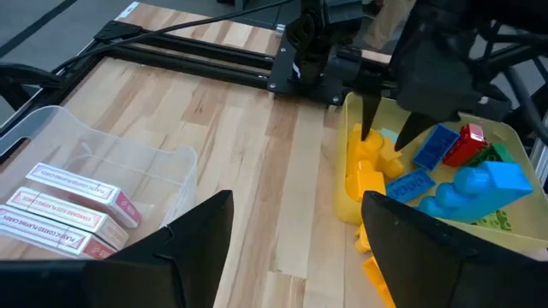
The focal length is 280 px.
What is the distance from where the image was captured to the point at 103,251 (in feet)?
0.881

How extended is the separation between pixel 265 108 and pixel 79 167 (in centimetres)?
27.8

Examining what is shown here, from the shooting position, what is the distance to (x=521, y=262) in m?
0.051

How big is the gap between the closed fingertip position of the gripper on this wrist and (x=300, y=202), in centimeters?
26.4

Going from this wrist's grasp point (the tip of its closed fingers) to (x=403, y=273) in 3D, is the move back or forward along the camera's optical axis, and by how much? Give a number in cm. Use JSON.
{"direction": "back", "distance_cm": 3.1}

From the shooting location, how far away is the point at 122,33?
19.70 inches

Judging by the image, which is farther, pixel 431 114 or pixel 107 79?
pixel 107 79

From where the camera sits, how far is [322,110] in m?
0.475

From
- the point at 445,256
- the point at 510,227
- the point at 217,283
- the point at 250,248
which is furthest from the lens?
the point at 510,227

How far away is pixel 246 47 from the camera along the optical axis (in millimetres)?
553

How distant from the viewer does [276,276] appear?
311 millimetres

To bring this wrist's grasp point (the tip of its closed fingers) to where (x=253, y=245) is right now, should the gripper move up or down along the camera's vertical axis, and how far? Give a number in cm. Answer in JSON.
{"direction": "down", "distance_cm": 8.7}

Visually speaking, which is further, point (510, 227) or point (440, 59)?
point (510, 227)

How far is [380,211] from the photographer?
9.0 cm

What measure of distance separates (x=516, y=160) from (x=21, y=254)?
2.020ft

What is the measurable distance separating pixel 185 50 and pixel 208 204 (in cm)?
50.0

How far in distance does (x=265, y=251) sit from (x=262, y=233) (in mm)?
22

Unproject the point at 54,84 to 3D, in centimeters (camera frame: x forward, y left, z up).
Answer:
(41.2, 33.2, 10.9)

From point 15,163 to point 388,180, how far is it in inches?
19.66

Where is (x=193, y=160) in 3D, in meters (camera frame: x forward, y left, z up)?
(0.385, 0.114, -0.005)

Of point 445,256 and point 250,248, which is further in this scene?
point 250,248

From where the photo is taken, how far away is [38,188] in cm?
27.5

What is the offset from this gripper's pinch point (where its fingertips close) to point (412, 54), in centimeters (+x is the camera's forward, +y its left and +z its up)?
(12.6, -10.6, 10.7)

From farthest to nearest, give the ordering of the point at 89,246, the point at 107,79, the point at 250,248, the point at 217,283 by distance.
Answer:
1. the point at 107,79
2. the point at 250,248
3. the point at 89,246
4. the point at 217,283

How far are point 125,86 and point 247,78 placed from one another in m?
0.203

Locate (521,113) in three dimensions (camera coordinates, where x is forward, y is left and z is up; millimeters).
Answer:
(435, -390, 69)

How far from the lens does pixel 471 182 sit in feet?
0.884
